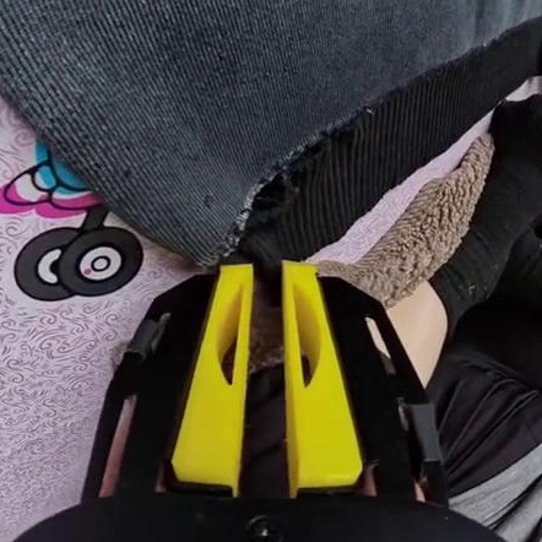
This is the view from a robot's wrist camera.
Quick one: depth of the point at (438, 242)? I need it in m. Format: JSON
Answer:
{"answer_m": 0.292}
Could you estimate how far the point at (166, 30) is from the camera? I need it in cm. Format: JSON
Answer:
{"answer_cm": 10.2}
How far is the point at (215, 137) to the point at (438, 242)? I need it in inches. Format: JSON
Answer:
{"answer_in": 9.2}
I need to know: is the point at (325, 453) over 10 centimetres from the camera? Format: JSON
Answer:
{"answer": false}
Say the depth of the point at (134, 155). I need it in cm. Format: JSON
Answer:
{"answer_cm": 12.4}
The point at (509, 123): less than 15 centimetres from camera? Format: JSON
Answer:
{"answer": false}
